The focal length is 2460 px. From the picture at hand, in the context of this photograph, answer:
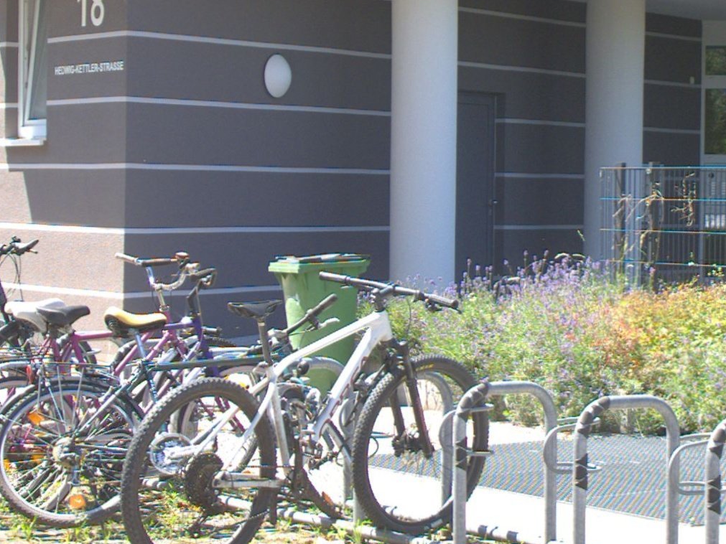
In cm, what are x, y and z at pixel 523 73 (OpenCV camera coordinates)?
(153, -190, 2361)

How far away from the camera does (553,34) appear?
24.1 metres

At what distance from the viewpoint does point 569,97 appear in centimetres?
2434

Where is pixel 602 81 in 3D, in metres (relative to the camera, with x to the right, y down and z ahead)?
(2.43, -1.92, 24.94)

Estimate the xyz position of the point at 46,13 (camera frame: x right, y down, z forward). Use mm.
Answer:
(-2690, -2179, 20853)

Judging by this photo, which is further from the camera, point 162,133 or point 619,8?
point 619,8

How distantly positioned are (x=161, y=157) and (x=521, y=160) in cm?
558

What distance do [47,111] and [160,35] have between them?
6.99 feet

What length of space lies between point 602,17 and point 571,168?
64.8 inches

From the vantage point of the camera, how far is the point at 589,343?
1386cm

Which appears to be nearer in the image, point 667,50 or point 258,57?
point 258,57

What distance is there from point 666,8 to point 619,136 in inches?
51.6

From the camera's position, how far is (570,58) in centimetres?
2434

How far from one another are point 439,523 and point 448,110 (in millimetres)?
11341

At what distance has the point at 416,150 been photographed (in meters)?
21.0

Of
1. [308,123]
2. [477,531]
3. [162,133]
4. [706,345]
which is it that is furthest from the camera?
[308,123]

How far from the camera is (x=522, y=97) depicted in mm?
23741

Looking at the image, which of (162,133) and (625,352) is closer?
(625,352)

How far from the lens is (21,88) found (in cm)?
2084

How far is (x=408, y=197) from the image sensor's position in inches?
865

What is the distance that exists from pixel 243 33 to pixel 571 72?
5457mm

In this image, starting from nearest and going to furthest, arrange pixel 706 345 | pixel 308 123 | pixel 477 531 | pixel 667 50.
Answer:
pixel 477 531 → pixel 706 345 → pixel 308 123 → pixel 667 50

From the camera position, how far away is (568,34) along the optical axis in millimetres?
24323
